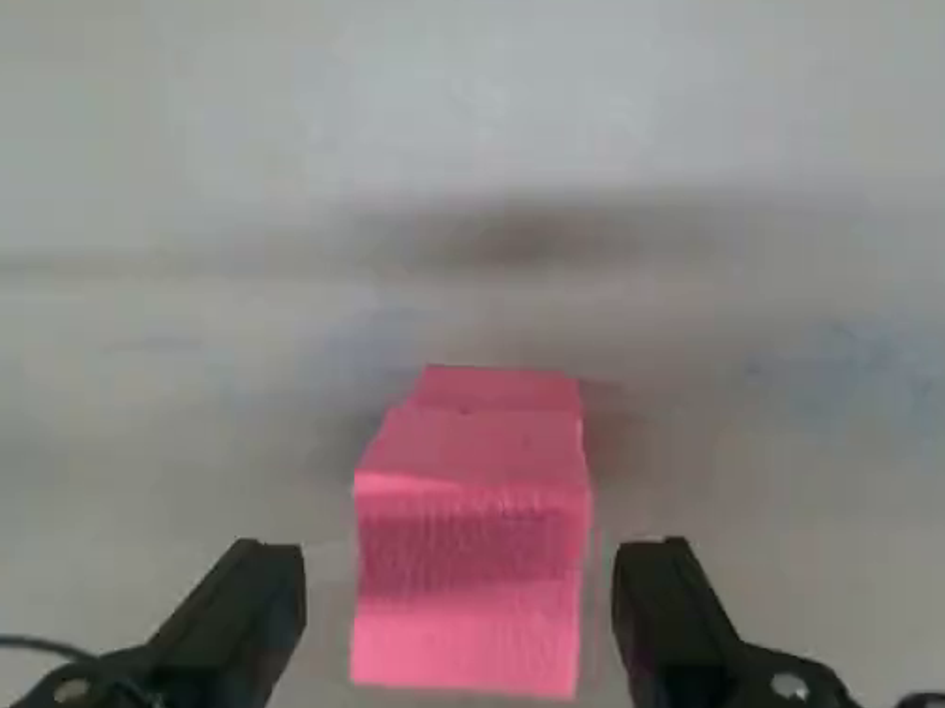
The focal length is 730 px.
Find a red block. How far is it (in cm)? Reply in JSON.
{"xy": [469, 525], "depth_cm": 18.3}
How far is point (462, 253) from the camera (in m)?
0.29
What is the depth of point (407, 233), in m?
0.29
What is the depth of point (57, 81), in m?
0.28
